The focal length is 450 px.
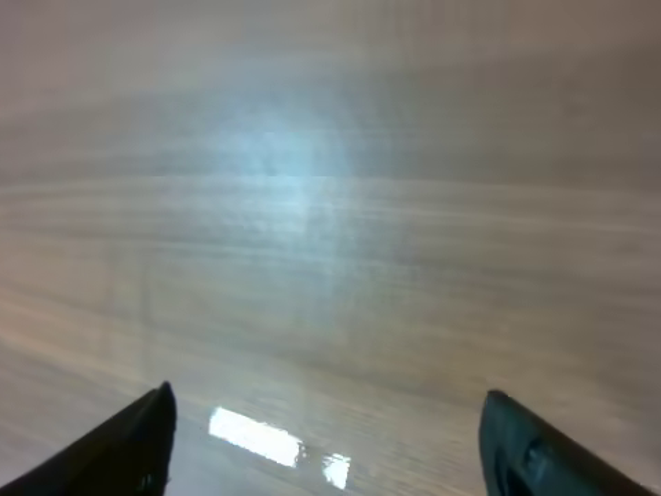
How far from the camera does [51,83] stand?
1.172 ft

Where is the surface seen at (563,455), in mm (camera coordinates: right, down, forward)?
(34, 30, 65)

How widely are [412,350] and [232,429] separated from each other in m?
0.128

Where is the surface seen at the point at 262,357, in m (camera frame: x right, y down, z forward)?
(-0.040, 0.064, 0.263)

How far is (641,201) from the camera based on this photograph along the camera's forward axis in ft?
0.592

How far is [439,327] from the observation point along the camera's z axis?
0.217 meters

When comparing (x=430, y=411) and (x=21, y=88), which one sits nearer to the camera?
(x=430, y=411)

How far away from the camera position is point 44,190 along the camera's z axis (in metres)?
0.361

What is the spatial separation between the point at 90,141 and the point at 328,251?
21.8 centimetres

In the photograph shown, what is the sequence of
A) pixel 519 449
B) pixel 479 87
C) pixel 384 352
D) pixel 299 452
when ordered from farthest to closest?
pixel 299 452 > pixel 384 352 > pixel 479 87 > pixel 519 449

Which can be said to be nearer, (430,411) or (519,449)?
(519,449)

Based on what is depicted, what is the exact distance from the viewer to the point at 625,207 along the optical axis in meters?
0.183

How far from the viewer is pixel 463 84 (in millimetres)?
212

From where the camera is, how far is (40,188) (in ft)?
1.193

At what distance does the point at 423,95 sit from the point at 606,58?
0.078m

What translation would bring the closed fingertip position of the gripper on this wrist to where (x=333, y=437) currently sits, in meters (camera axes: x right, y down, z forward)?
(0.003, 0.068, 0.147)

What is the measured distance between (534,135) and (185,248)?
21.4cm

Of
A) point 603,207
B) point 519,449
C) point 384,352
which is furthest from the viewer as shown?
point 384,352

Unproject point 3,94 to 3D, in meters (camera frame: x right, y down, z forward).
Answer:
(-0.290, -0.136, 0.389)

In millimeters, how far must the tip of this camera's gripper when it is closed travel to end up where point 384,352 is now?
139

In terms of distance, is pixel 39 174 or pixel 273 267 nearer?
pixel 273 267

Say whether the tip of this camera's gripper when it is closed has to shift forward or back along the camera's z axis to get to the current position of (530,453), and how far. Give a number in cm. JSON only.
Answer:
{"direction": "back", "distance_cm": 2.4}

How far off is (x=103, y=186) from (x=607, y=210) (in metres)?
0.318

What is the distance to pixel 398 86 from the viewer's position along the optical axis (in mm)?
226

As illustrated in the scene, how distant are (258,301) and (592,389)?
0.174m

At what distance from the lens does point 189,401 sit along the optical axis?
0.947ft

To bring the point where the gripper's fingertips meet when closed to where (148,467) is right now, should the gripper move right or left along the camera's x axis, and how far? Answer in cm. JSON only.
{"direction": "left", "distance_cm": 3.3}
